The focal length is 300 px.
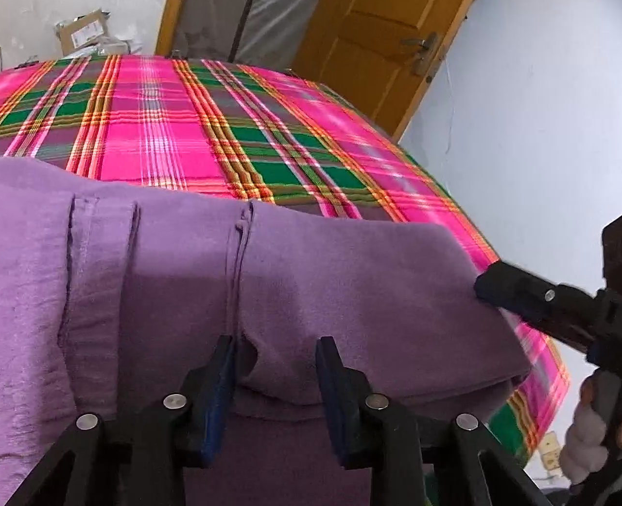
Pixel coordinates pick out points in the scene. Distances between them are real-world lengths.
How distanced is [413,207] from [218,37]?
1.638 metres

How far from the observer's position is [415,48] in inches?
33.86

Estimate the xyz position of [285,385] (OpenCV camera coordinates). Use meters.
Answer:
(-0.010, 0.053, 0.112)

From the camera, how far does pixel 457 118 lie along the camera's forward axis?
0.964m

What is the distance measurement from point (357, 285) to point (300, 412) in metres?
0.076

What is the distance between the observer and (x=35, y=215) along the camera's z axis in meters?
0.103

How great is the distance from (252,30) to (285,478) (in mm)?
1899

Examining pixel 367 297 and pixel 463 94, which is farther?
pixel 463 94

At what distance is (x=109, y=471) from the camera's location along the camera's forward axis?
0.046 metres

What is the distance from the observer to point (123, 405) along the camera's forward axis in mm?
83

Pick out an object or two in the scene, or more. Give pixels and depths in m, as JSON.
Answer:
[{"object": "wooden door", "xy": [385, 25], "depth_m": 0.961}, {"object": "purple garment", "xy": [166, 283], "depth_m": 0.126}]

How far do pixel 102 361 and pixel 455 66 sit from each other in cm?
130.1

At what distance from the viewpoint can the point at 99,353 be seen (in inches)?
3.40

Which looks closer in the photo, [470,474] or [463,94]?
[470,474]

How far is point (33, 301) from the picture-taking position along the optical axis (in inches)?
3.21

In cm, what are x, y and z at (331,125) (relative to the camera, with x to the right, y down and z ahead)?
(3.4, -19.3, 42.7)

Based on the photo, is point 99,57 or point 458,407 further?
point 99,57

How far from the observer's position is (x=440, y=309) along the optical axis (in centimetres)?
16.5
